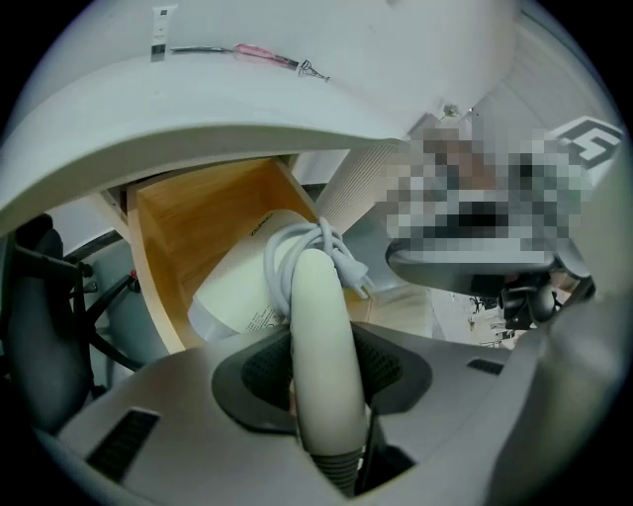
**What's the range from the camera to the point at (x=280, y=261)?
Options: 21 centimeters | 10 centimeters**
10 centimeters

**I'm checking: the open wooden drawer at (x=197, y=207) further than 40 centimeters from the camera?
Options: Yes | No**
No

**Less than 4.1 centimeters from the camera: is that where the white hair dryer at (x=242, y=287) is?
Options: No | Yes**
No

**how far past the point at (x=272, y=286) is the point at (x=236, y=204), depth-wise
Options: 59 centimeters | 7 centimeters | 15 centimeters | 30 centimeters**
15 centimeters

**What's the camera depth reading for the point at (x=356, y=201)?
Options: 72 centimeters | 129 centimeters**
72 centimeters

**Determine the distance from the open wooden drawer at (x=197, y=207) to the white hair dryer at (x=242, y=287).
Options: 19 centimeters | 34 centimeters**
19 centimeters

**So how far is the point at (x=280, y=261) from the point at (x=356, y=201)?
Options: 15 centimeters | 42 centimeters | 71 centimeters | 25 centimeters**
71 centimeters

